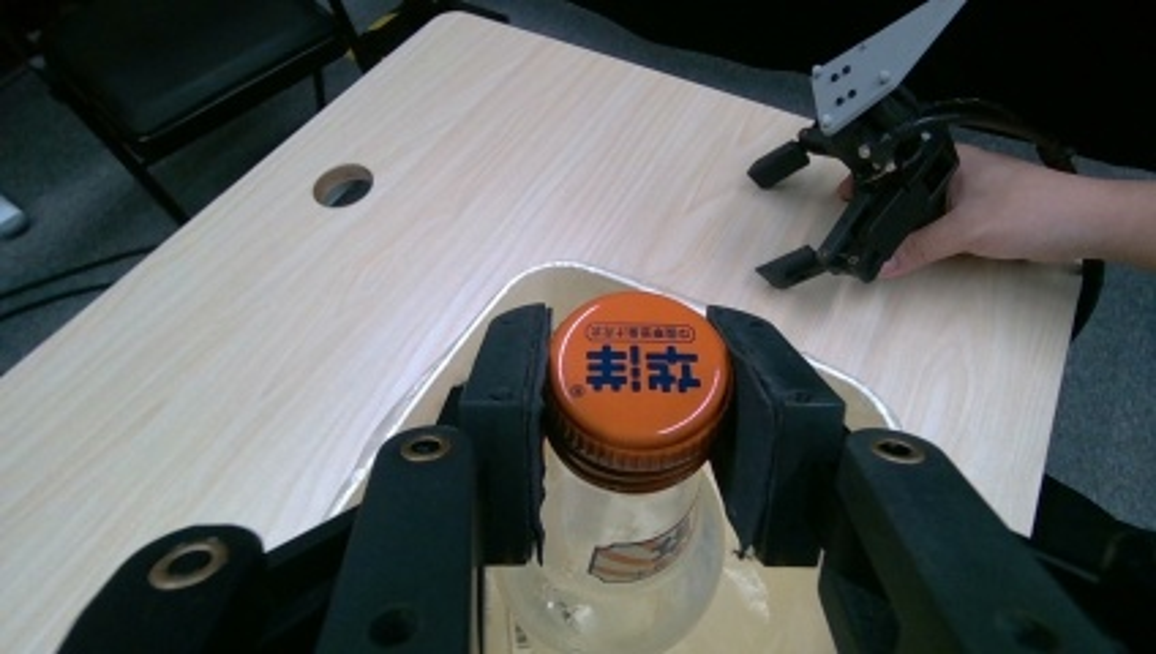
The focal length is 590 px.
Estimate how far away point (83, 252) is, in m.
1.283
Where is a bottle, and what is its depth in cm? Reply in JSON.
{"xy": [631, 456], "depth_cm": 8.2}
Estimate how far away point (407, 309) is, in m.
0.409
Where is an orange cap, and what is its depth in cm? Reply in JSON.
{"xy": [639, 363], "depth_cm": 8.9}
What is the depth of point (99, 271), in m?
1.254
